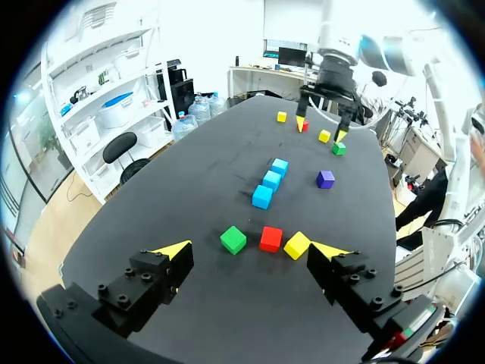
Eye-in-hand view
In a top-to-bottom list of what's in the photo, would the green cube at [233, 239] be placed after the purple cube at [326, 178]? yes
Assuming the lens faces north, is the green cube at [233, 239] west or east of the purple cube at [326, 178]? west
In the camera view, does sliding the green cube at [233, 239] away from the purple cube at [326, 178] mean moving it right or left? left
